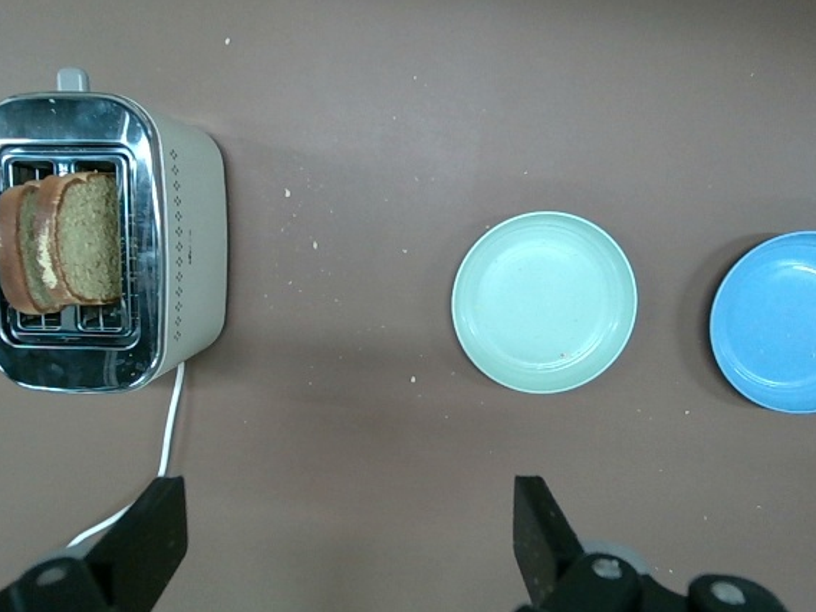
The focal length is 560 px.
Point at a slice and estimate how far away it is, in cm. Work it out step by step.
Position in the image: (26, 292)
Edges: (10, 188), (34, 313)
Size in the image = √((34 − 10)² + (313 − 188)²) = 127 px
Physical size ≈ 9.7 cm
Depth = focal length × physical size / size in the image = 560 × 9.7 / 127 = 42.8 cm
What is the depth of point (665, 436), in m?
0.63
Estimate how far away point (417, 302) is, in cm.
62.9
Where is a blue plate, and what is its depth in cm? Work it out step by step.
Position in the image: (776, 312)
Edges: (775, 237), (775, 410)
Size in the image = 410 − 237 = 173 px
Physical size ≈ 18.9 cm
Depth = focal length × physical size / size in the image = 560 × 18.9 / 173 = 61.2 cm
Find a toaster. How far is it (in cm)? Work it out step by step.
Position in the image: (112, 348)
Edges: (102, 94), (102, 391)
Size in the image = 391 − 94 = 297 px
Physical size ≈ 24.3 cm
Depth = focal length × physical size / size in the image = 560 × 24.3 / 297 = 45.8 cm
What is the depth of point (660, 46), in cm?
59.2
